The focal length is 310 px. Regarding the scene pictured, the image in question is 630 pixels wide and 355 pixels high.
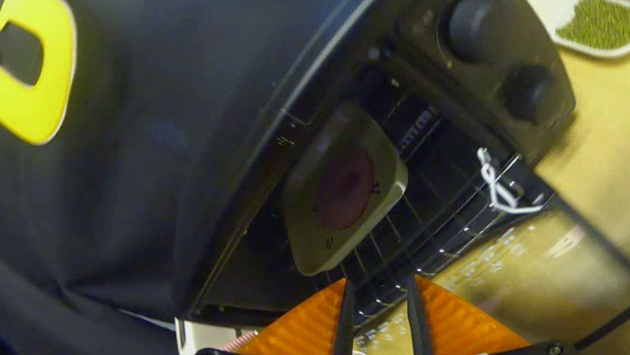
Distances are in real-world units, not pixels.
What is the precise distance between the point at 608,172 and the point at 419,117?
0.185m

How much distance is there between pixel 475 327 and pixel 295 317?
6.9 centimetres

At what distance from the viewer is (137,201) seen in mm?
484

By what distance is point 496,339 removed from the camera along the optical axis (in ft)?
0.237

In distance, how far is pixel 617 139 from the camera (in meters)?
0.130

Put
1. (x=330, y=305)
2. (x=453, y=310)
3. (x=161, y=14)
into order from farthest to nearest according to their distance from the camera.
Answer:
(x=161, y=14) → (x=330, y=305) → (x=453, y=310)

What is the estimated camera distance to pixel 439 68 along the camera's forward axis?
11.4 cm

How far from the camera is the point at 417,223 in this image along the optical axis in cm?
21.4

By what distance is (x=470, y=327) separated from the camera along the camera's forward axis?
0.084 meters

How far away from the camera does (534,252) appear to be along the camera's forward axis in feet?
0.562

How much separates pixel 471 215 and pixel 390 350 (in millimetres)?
197

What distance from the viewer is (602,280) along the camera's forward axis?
11.6 cm

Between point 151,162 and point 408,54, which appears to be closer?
point 408,54

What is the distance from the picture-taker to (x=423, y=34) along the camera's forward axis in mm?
101

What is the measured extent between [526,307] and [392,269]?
0.113 meters

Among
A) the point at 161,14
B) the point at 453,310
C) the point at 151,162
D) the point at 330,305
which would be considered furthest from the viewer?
the point at 151,162

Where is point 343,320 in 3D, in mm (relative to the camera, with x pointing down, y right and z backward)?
(64, 9, -104)

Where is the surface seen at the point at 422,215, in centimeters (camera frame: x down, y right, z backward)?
(3.3, 8.0, -21.3)

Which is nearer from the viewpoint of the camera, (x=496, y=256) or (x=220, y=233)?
(x=220, y=233)

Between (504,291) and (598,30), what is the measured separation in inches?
10.56

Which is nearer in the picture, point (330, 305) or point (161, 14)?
point (330, 305)

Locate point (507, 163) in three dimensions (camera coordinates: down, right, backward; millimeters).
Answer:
(-9, 121, -161)

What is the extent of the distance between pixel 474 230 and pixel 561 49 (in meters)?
0.212
